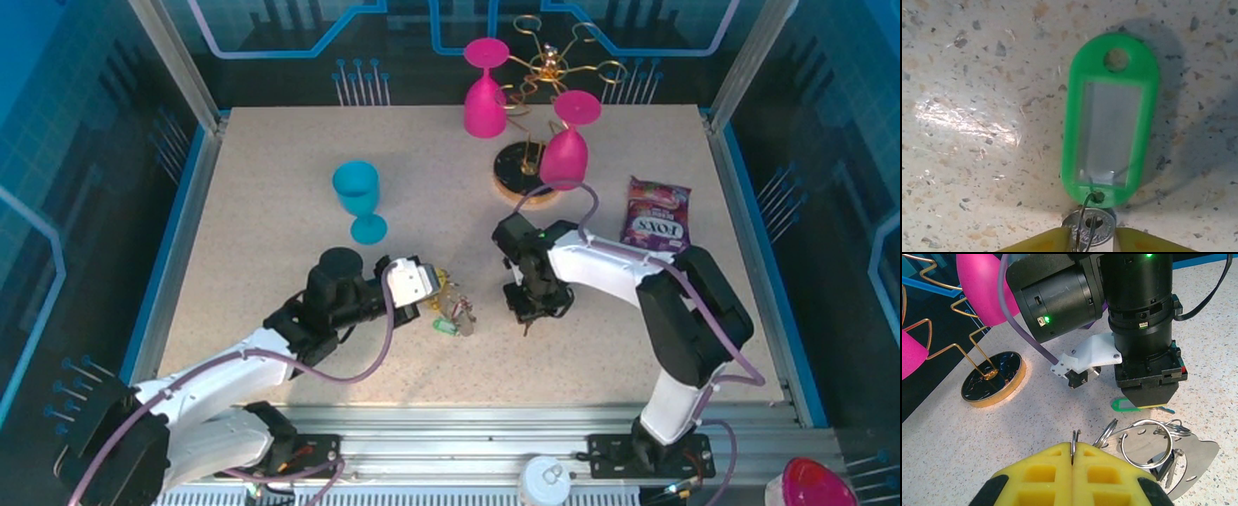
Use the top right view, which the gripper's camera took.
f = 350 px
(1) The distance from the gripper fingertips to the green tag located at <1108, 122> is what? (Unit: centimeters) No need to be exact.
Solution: Close to 3 cm.
